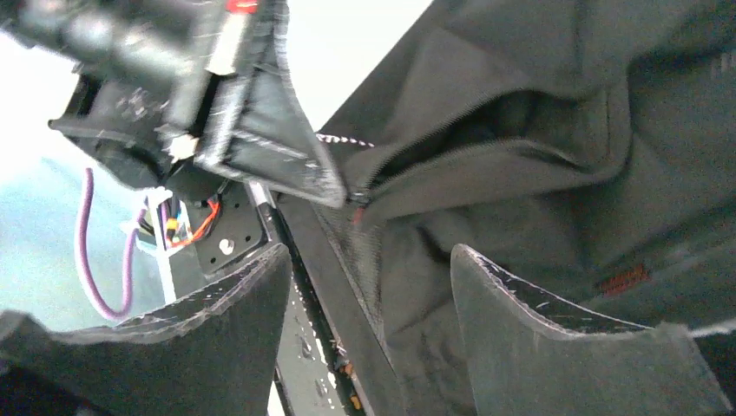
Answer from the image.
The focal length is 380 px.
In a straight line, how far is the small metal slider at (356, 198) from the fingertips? about 9.2cm
